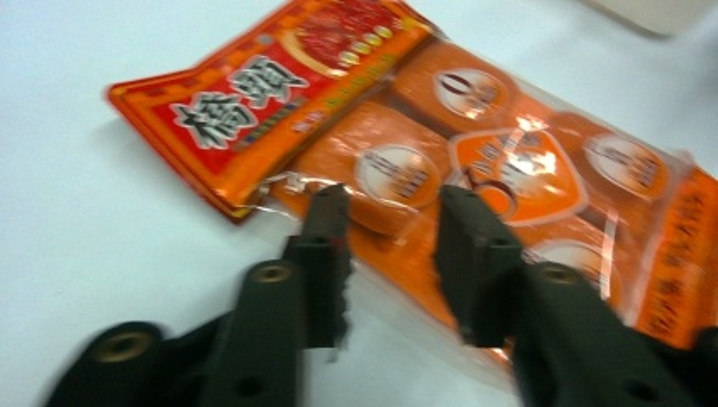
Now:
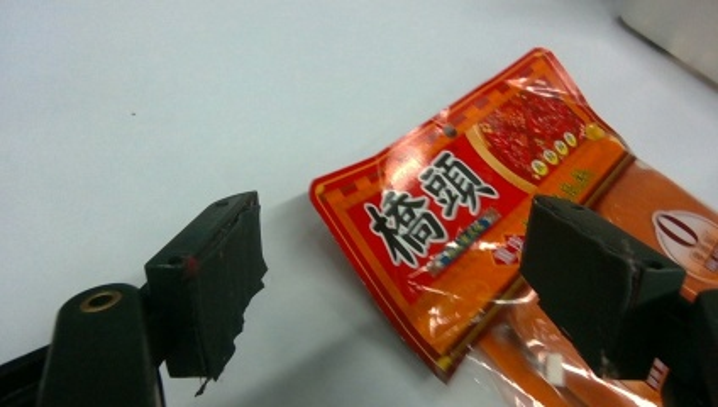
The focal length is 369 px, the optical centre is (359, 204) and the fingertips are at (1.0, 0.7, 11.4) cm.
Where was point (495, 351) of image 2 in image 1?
[285, 196]
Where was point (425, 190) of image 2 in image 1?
[237, 89]
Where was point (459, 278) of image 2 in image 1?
[261, 150]
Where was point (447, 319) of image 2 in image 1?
[247, 181]
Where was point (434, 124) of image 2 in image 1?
[249, 35]
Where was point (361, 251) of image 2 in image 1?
[166, 139]
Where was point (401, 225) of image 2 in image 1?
[212, 118]
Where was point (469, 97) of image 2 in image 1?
[286, 9]
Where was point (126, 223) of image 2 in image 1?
out of view
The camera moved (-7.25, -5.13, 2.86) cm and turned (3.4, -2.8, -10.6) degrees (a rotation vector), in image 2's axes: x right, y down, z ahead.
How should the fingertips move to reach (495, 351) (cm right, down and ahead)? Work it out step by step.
In image 1: (285, 196)
Lens distortion: small
Corrected for the turn = (285, 196) rotated by (-3.4, 2.8, 10.6) degrees = (304, 206)
Parallax in x = 304 − 495 = -191 px
Pixels from centre = 304 − 359 = -55 px
Depth = (focal length × move right − pixels from centre × move ahead) / parallax = (369 × (-7.25) − (-55) × 2.86) / (-191) = (-2675.25 − (-157.3)) / (-191) = -2517.95 / (-191) = 13.2 cm
Right of the camera = (x − centre x) × depth / focal length = (495 − 359) × 13.2 / 369 = 4.9 cm
Down from the camera = (y − centre y) × depth / focal length = (351 − 204) × 13.2 / 369 = 5.3 cm
Offset = (right, down, depth) − fingertips = (4.9, 5.3, 13.2) − (1.0, 0.7, 11.4) = (3.9, 4.6, 1.8) cm
Would the fingertips close on that exact spot? no
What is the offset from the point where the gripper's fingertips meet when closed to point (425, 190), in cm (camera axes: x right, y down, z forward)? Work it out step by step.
In image 1: (237, 89)
Lens distortion: small
Corrected for the turn = (237, 89) rotated by (-3.4, 2.8, 10.6) degrees = (279, 96)
Parallax in x = 279 − 425 = -146 px
Pixels from centre = 279 − 359 = -80 px
Depth = (focal length × move right − pixels from centre × move ahead) / parallax = (369 × (-7.25) − (-80) × 2.86) / (-146) = (-2675.25 − (-228.8)) / (-146) = -2446.45 / (-146) = 16.8 cm
Right of the camera = (x − centre x) × depth / focal length = (425 − 359) × 16.8 / 369 = 3.0 cm
Down from the camera = (y − centre y) × depth / focal length = (190 − 204) × 16.8 / 369 = -0.6 cm
Offset = (right, down, depth) − fingertips = (3.0, -0.6, 16.8) − (1.0, 0.7, 11.4) = (2.0, -1.3, 5.4) cm
Would the fingertips close on that exact spot? no
